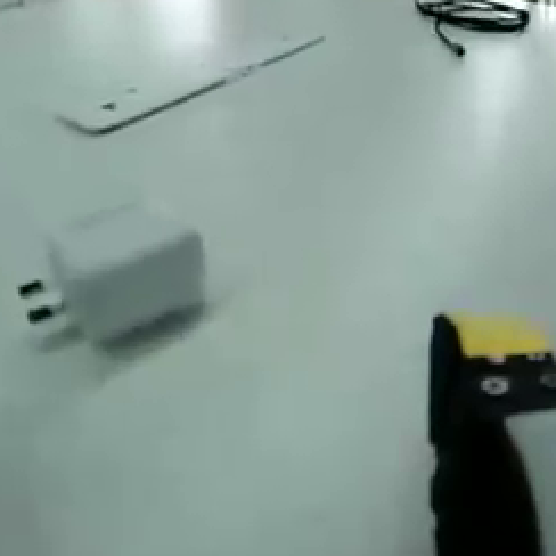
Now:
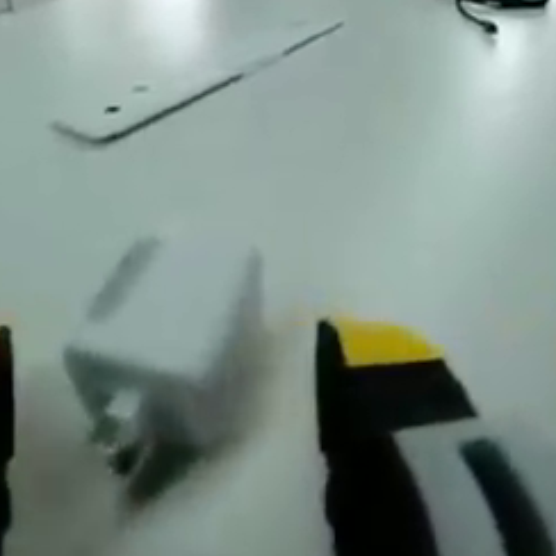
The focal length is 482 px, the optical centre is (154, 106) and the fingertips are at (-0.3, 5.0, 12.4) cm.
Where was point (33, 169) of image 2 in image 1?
[29, 158]
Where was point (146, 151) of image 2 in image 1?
[134, 142]
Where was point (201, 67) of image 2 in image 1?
[192, 71]
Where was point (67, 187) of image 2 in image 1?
[66, 168]
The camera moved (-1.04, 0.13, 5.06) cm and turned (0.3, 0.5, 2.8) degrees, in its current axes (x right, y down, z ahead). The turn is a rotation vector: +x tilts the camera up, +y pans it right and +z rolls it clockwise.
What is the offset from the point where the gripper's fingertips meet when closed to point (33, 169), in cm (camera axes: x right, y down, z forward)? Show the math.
Same point in image 1: (29, 158)
Lens distortion: small
Without the rotation = (29, 158) rotated by (-0.3, -0.5, -2.8) degrees = (27, 167)
Parallax in x = 27 - 33 = -6 px, too small to triangulate
Depth by eye ≈ 25.5 cm
Right of the camera ≈ -6.6 cm
Down from the camera ≈ 3.4 cm
From the fingertips = (right, down, depth) - fingertips = (-6.6, 3.4, 25.5) - (-0.3, 5.0, 12.4) = (-6.3, -1.6, 13.1) cm
Between the fingers? no
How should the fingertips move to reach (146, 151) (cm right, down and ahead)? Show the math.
Same point in image 1: (134, 142)
Lens distortion: too large to triangulate
Depth by eye ≈ 25.7 cm
Right of the camera = (x - centre x) × depth / focal length = (146 - 154) × 25.7 / 482 = -0.4 cm
Down from the camera = (y - centre y) × depth / focal length = (151 - 106) × 25.7 / 482 = 2.4 cm
From the fingertips = (right, down, depth) - fingertips = (-0.4, 2.4, 25.7) - (-0.3, 5.0, 12.4) = (-0.1, -2.6, 13.3) cm
Between the fingers? no
